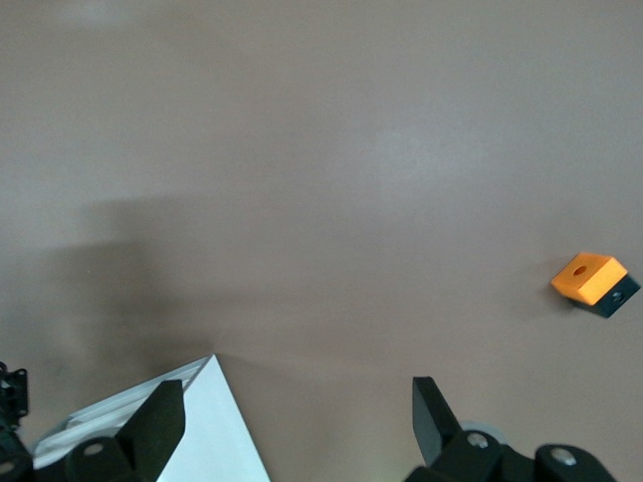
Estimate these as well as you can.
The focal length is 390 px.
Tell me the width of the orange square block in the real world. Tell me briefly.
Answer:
Best guess: 85 mm.
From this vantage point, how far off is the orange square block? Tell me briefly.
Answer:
Close to 591 mm.
